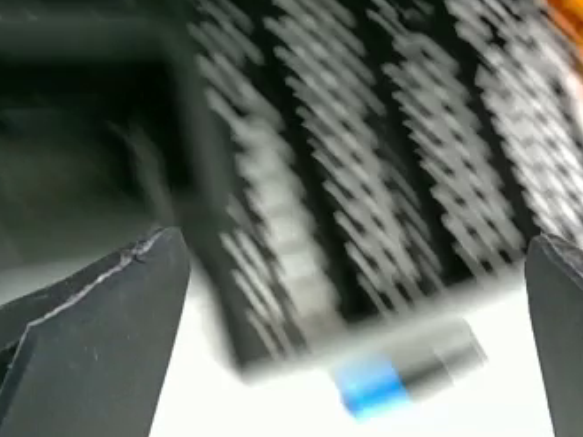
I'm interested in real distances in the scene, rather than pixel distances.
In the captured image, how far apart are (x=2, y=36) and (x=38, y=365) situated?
0.748 feet

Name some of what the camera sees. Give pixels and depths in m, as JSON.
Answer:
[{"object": "rack", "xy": [410, 92], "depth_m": 0.524}, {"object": "marker", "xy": [410, 375], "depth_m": 0.452}]

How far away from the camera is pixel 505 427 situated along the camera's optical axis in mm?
469

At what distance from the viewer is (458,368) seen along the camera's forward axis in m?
0.47

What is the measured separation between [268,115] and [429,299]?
0.547 feet

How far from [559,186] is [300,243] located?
24.9cm

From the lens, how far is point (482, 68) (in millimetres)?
537

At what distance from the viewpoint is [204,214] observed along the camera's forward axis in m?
0.31

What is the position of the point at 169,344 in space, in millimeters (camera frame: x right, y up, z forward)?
(-25, -26, 149)

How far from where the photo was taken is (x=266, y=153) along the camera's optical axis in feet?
1.50

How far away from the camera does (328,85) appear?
496 millimetres

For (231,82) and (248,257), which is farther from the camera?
(231,82)

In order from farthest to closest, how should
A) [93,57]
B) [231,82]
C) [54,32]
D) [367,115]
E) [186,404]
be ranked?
[367,115] → [231,82] → [186,404] → [93,57] → [54,32]

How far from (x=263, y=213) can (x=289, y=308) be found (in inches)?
2.45

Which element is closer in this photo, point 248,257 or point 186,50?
point 186,50

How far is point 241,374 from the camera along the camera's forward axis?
16.20 inches

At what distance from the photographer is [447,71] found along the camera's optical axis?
1.761ft

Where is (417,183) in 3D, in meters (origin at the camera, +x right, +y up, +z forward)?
(0.092, 0.026, 0.499)
